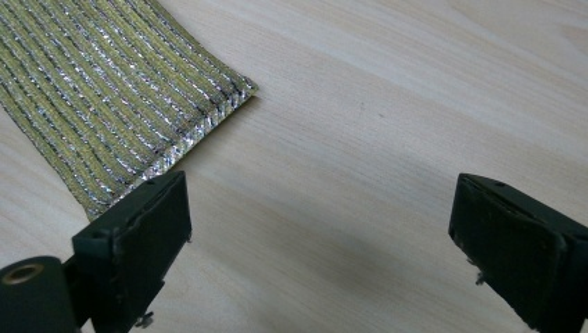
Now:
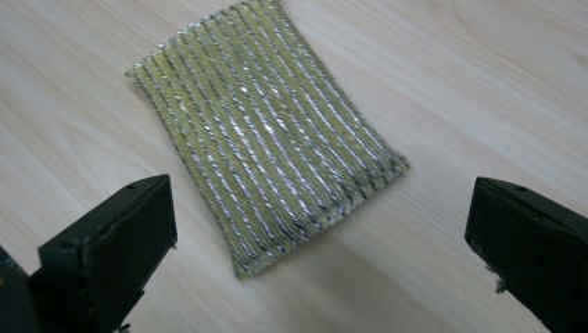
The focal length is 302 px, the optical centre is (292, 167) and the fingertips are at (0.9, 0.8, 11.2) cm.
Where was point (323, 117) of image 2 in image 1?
[156, 51]
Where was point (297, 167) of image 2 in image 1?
[131, 103]
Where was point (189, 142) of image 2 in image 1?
[17, 99]
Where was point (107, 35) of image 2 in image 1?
out of view
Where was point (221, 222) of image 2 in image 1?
[62, 175]
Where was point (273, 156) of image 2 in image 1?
[105, 96]
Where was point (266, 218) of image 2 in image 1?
[108, 161]
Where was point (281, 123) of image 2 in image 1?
[110, 62]
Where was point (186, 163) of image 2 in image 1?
[18, 122]
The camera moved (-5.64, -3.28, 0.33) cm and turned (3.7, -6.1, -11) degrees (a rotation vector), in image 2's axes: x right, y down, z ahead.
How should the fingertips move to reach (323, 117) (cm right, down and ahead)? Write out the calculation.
Match in image 1: (156, 51)
Lens distortion: small
With the camera's turn undone = (156, 51) rotated by (-3.7, 6.1, 11) degrees = (217, 57)
Parallax in x = 217 − 323 = -106 px
Pixels from centre = 217 − 292 = -75 px
Depth = (focal length × move right − pixels from centre × move ahead) / parallax = (302 × (-5.64) − (-75) × 0.33) / (-106) = (-1703.28 − (-24.75)) / (-106) = -1678.53 / (-106) = 15.8 cm
Right of the camera = (x − centre x) × depth / focal length = (323 − 292) × 15.8 / 302 = 1.6 cm
Down from the camera = (y − centre y) × depth / focal length = (117 − 167) × 15.8 / 302 = -2.6 cm
From the fingertips = (right, down, depth) − fingertips = (1.6, -2.6, 15.8) − (0.9, 0.8, 11.2) = (0.7, -3.4, 4.6) cm
Would the fingertips close on that exact spot? no
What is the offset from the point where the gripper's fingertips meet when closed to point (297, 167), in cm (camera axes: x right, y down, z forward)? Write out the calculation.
Match in image 1: (131, 103)
Lens distortion: small
With the camera's turn undone = (131, 103) rotated by (-3.7, 6.1, 11) degrees = (184, 101)
Parallax in x = 184 − 297 = -113 px
Pixels from centre = 184 − 292 = -108 px
Depth = (focal length × move right − pixels from centre × move ahead) / parallax = (302 × (-5.64) − (-108) × 0.33) / (-113) = (-1703.28 − (-35.64)) / (-113) = -1667.64 / (-113) = 14.8 cm
Right of the camera = (x − centre x) × depth / focal length = (297 − 292) × 14.8 / 302 = 0.2 cm
Down from the camera = (y − centre y) × depth / focal length = (167 − 167) × 14.8 / 302 = 0.0 cm
From the fingertips = (right, down, depth) − fingertips = (0.2, 0.0, 14.8) − (0.9, 0.8, 11.2) = (-0.7, -0.8, 3.6) cm
Would the fingertips close on that exact spot? no
